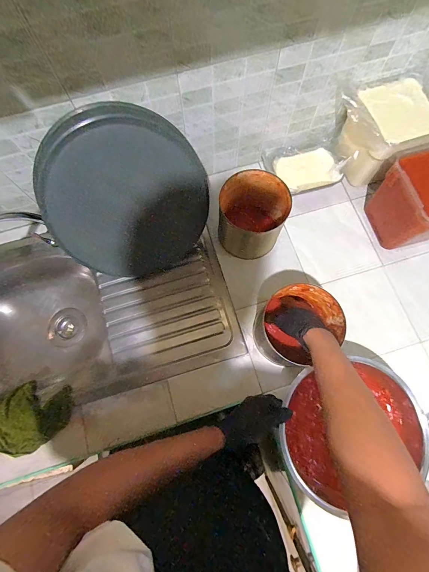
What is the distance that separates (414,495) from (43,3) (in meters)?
0.726

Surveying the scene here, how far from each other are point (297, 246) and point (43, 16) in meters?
0.651

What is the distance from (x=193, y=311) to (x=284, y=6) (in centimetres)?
59.9

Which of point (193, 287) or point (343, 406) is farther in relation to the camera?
point (193, 287)

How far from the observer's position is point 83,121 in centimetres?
51.9

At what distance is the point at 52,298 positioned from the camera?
81.6 centimetres

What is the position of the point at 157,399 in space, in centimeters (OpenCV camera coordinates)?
(-13.3, 26.3, 65.6)

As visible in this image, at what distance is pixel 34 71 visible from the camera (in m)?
0.442

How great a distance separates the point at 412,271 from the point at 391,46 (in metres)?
0.505

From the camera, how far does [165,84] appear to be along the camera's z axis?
52.4cm

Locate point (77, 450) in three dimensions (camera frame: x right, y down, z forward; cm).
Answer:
(-30.1, 36.1, 61.9)

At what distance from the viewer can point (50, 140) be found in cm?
51.9

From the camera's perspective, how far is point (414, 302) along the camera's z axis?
70.9 centimetres

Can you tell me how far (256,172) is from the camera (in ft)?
2.095

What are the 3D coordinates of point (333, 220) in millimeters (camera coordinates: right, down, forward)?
(329, -181, 782)

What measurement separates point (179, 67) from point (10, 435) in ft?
2.678

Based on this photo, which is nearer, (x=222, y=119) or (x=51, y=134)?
(x=51, y=134)

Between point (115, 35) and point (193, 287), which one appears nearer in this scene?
point (115, 35)

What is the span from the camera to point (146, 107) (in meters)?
0.548

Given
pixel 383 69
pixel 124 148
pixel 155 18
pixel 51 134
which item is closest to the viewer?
pixel 155 18

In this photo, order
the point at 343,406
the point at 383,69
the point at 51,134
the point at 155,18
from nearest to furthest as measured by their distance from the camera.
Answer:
1. the point at 343,406
2. the point at 155,18
3. the point at 51,134
4. the point at 383,69

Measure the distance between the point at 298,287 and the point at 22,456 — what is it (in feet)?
2.287

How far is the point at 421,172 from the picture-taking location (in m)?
0.616
